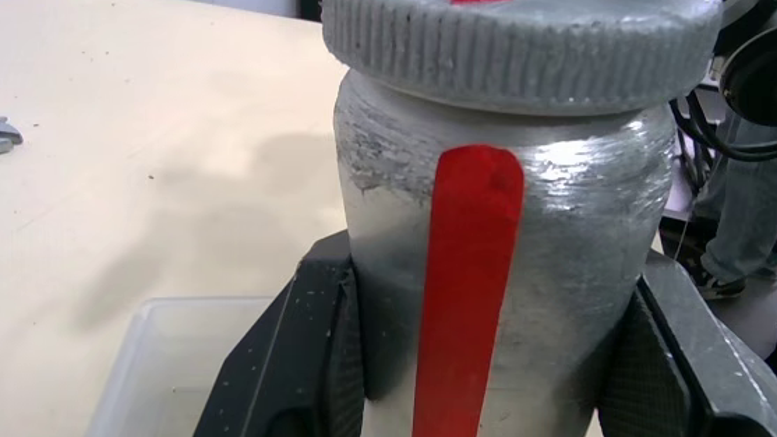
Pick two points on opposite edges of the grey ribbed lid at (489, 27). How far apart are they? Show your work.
Real size ≈ 4.5 cm
Opposite edges: (324, 18), (714, 41)
Size in the image = √((714 - 324)² + (41 - 18)²) = 391 px
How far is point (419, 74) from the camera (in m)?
0.057
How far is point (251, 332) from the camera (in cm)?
6.8
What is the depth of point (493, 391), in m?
0.070
